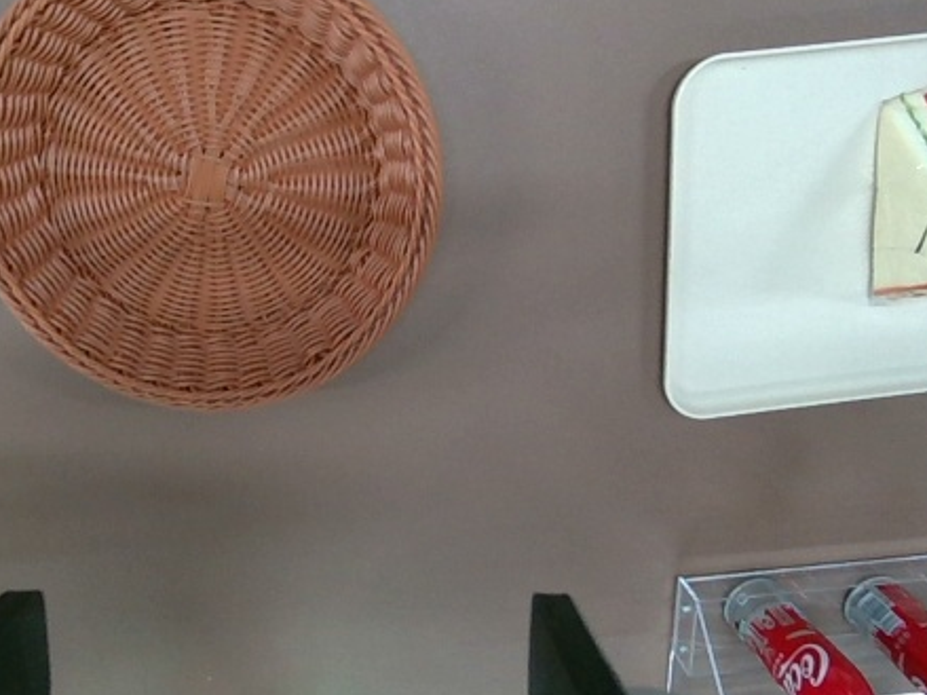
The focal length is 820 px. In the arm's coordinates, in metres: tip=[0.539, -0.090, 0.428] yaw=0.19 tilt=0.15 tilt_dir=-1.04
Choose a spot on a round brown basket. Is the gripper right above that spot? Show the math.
Round brown basket: at (203, 140)
Spot straight below the gripper: (302, 234)
Gap right in the picture ~ -0.061 m
Gap up in the picture ~ 0.063 m
Picture right, in the arm's axes = (cos(yaw), sin(yaw)) = (cos(0.19), sin(0.19)) = (0.982, 0.189)
Picture up, in the arm's axes = (-sin(yaw), cos(yaw)) = (-0.189, 0.982)
Move = gap right * picture right + gap up * picture up = -0.061 * (0.982, 0.189) + 0.063 * (-0.189, 0.982) = (-0.072, 0.050) m
Target = tip + move = (0.539, -0.090) + (-0.072, 0.050) = (0.467, -0.040) m
Distance to move = sqrt((-0.072)**2 + 0.050**2) = 0.088 m
Lined up (within 0.02 m)? 0.088 >= 0.02, so no
